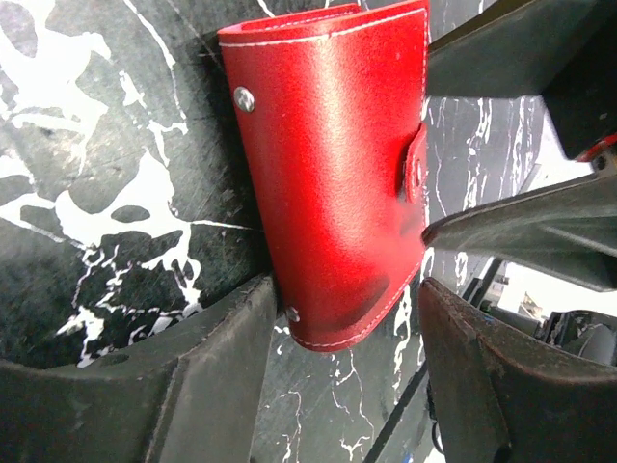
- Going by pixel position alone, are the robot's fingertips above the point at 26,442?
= yes
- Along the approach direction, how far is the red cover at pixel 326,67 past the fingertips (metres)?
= 0.014
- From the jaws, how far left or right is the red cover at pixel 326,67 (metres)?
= left 0.004
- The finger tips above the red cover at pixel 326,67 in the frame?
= no
